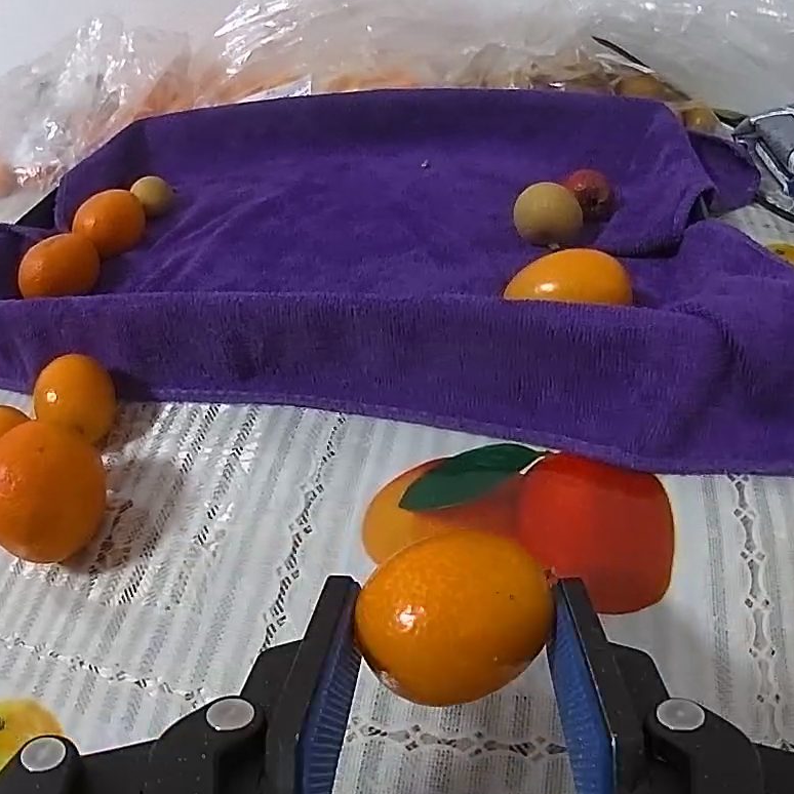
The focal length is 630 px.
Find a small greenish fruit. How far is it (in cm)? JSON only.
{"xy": [150, 193], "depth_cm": 28.8}
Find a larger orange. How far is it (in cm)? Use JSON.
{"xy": [566, 279], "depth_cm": 19.1}
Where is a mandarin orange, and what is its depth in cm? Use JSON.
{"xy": [455, 621], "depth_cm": 10.4}
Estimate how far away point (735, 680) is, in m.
0.132
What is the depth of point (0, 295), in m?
0.243
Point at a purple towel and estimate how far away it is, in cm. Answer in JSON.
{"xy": [392, 271], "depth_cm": 24.4}
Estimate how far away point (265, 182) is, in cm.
31.5
